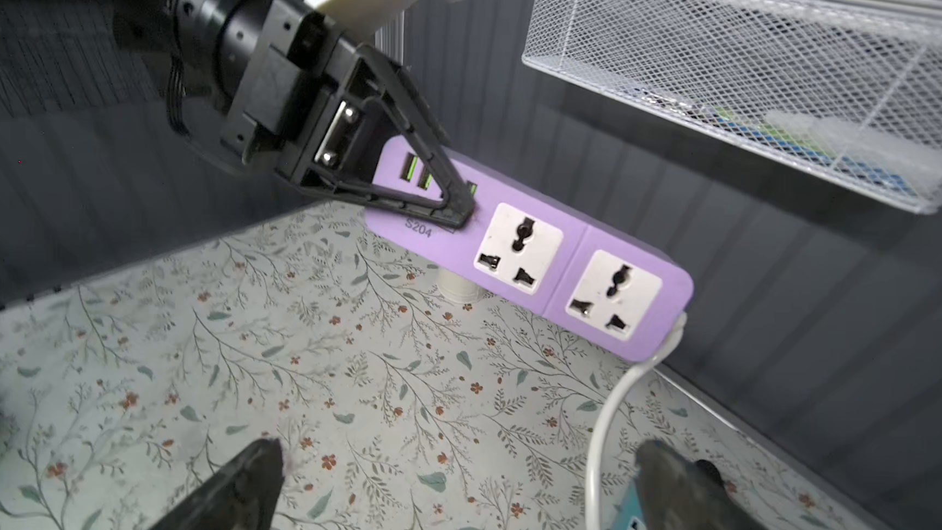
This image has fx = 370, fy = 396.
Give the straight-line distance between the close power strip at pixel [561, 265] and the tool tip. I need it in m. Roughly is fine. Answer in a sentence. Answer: The fingertips are 0.10m from the close power strip at pixel [561, 265].
